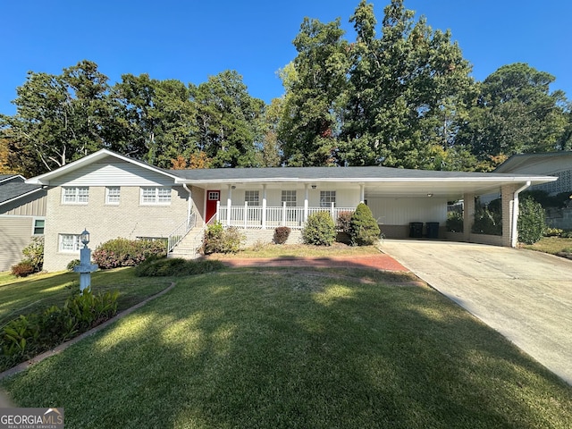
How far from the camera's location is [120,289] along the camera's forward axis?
5.96 metres

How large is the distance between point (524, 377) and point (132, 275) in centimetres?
901

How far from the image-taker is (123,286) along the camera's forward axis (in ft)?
20.6

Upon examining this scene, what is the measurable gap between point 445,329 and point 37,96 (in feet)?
113

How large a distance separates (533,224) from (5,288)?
21.2 metres

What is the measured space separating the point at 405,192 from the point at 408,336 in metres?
13.3

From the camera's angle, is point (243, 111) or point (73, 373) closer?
point (73, 373)

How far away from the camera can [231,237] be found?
10852mm

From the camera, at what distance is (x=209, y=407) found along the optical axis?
207 cm

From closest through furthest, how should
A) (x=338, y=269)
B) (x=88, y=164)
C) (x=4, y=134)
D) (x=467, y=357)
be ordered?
(x=467, y=357) → (x=338, y=269) → (x=88, y=164) → (x=4, y=134)

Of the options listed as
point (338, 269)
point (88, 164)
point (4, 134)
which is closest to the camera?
point (338, 269)

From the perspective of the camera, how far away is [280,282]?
5.54m

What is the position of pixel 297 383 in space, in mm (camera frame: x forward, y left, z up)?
(2316, -105, -1585)

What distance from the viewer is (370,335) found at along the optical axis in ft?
10.3

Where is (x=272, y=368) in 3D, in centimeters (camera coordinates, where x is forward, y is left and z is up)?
(254, 14, -158)

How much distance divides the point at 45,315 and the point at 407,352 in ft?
16.0

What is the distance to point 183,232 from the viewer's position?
475 inches

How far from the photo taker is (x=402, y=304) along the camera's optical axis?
4258mm

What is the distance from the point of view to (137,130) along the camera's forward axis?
26891 millimetres

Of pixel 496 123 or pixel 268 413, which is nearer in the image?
pixel 268 413

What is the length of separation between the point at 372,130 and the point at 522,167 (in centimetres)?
1069

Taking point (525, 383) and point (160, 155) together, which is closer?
point (525, 383)

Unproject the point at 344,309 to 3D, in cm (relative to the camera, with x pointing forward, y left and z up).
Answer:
(399, -94, -153)
